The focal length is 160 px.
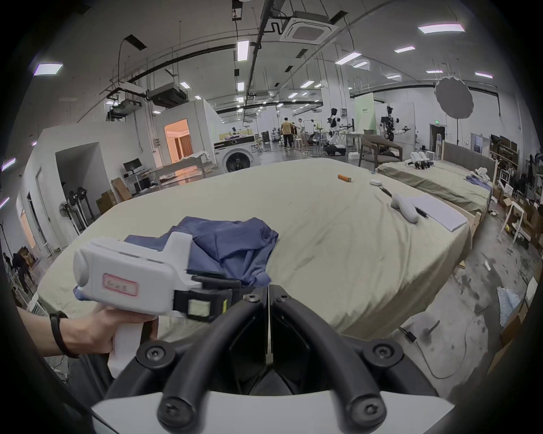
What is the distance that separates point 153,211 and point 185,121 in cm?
710.2

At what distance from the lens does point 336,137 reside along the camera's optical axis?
4.446 meters

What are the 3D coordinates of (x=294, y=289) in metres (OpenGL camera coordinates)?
(0.036, -0.115, -0.239)

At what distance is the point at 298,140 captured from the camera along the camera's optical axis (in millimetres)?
7579

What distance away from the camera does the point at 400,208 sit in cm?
36.3

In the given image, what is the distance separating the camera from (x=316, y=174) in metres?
0.793

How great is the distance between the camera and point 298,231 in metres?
0.375

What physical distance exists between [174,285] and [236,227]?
20.4 centimetres

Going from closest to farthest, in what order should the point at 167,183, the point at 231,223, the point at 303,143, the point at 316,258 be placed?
the point at 316,258, the point at 231,223, the point at 167,183, the point at 303,143

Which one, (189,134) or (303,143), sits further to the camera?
(303,143)

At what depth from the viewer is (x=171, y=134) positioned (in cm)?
560.8

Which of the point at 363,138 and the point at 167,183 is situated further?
the point at 167,183

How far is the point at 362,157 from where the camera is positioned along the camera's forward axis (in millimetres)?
2093

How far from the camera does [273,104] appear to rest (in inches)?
277.19

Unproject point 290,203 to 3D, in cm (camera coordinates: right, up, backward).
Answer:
(5.9, 4.6, -52.0)

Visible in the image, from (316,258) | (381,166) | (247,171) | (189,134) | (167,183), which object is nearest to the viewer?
(316,258)

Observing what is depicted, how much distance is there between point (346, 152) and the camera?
4675 mm

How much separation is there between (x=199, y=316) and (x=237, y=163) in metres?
2.313

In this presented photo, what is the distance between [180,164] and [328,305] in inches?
91.60

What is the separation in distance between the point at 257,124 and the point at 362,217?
27.709 ft

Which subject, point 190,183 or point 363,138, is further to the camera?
point 363,138

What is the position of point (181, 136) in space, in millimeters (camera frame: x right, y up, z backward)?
(-3964, 3573, -5806)

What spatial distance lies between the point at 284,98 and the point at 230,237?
9452mm
